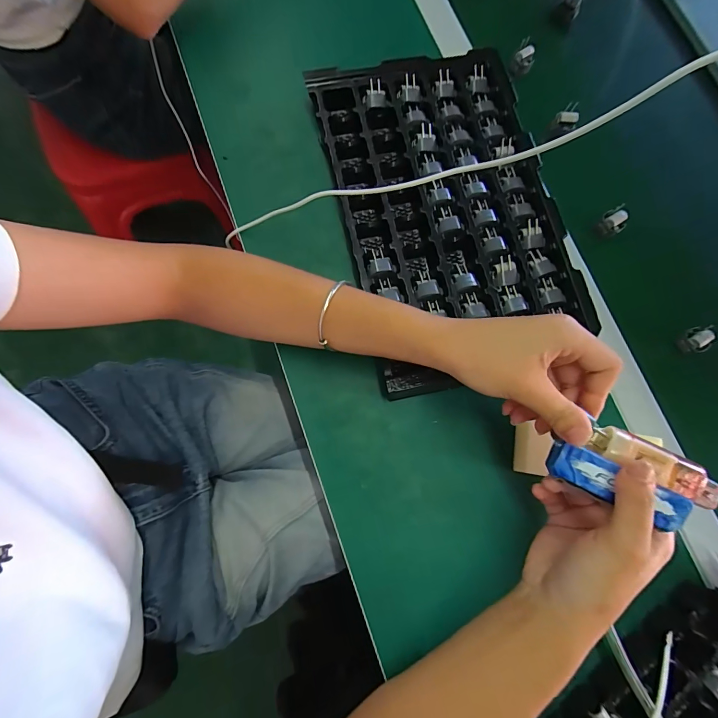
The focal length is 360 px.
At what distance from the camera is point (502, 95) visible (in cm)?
39.1

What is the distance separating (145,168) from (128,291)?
0.541m

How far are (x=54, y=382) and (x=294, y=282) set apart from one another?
1.069 feet

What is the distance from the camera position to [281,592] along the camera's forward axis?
0.429 metres

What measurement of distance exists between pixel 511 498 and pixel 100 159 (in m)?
0.824

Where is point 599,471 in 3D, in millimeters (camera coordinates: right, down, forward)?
(160, 75, 239)

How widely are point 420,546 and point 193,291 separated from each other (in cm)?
28.3

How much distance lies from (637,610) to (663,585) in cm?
3.3

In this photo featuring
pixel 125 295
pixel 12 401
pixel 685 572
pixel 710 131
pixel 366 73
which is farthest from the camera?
pixel 710 131

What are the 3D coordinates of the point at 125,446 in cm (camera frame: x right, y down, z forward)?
(-24.6, 9.2, 38.1)

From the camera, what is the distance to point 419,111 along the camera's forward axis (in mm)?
385

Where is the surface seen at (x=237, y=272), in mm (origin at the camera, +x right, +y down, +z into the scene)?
(-98, -70, 293)

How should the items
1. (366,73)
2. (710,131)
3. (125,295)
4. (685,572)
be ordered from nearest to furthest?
(125,295)
(685,572)
(366,73)
(710,131)

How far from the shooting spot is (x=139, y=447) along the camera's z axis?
0.392m

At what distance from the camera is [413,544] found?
31.1 centimetres

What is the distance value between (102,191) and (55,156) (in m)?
0.080

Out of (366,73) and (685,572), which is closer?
(685,572)

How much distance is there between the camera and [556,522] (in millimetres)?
289

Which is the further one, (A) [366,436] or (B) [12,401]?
(A) [366,436]

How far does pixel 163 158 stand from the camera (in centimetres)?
65.0

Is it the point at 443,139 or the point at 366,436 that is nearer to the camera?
the point at 366,436

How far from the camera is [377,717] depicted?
0.267 metres

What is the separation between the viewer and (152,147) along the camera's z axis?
631 millimetres
